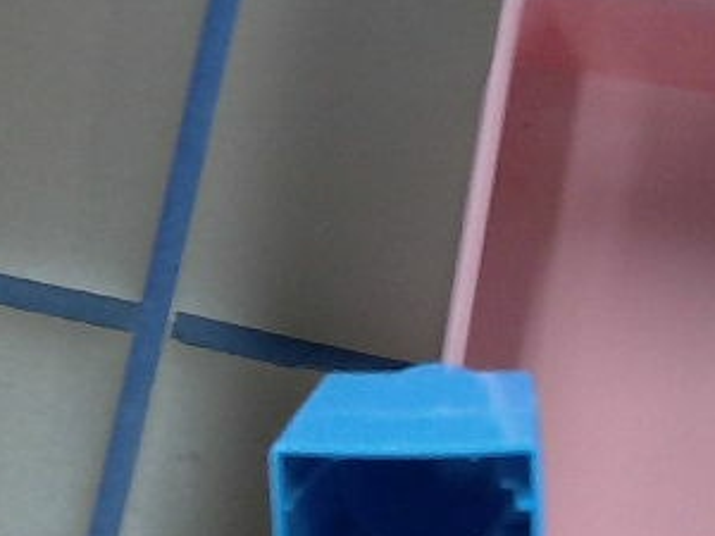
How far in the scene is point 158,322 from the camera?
13.54 inches

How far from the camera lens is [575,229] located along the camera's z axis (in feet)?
1.11

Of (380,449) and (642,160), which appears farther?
(642,160)

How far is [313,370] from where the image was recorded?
344 mm

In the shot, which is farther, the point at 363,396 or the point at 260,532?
the point at 260,532

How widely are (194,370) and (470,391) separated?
183mm

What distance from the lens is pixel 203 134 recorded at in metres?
0.34

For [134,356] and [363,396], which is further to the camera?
[134,356]

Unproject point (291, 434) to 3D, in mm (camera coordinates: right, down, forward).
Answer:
(-9, 23, 153)

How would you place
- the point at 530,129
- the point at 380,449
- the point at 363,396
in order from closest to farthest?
the point at 380,449 → the point at 363,396 → the point at 530,129

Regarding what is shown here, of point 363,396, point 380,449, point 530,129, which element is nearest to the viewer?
point 380,449

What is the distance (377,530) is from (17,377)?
198 millimetres

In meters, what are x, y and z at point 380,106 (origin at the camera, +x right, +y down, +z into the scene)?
(0.007, -0.049, 0.341)

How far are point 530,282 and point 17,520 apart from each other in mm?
175

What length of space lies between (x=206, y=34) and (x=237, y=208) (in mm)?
53

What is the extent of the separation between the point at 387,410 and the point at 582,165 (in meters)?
0.19

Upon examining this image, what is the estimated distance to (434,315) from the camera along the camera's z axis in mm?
343

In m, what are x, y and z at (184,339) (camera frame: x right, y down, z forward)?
(-0.053, 0.022, 0.344)

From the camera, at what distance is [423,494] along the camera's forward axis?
0.18 m

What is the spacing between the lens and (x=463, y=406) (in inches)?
6.54

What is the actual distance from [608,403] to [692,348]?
0.104ft

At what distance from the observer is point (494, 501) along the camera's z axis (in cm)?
18.0

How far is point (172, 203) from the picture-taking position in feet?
1.12
